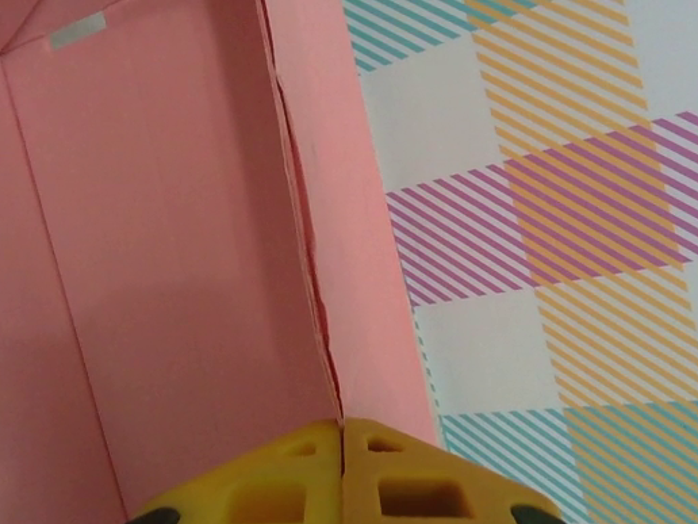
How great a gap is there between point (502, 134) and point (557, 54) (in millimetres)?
57

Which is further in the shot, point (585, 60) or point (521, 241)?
point (521, 241)

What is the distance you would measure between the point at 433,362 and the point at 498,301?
0.234 feet

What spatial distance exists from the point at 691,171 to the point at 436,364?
0.689 feet

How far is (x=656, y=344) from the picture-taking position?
0.335 meters

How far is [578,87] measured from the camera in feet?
1.059

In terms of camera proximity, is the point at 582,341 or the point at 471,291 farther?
the point at 471,291

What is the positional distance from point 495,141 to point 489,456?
23.3cm

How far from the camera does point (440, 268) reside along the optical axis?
1.275ft

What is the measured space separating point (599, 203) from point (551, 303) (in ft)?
0.238

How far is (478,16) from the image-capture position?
13.33 inches

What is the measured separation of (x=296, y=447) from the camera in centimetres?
8.1

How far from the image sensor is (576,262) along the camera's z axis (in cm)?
34.6

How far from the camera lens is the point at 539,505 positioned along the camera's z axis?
0.210 ft

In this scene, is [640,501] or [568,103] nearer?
[568,103]

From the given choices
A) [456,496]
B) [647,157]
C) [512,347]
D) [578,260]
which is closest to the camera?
[456,496]

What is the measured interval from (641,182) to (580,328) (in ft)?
0.328

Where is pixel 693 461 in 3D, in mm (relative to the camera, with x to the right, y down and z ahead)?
(216, 125, 340)

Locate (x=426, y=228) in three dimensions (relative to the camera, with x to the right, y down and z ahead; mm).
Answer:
(56, -25, 386)

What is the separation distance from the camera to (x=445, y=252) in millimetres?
383

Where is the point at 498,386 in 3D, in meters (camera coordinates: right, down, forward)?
(0.108, 0.090, 0.390)

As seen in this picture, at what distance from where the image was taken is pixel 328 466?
74mm

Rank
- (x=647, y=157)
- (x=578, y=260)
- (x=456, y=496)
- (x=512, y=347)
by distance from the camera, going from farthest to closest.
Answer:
(x=512, y=347), (x=578, y=260), (x=647, y=157), (x=456, y=496)
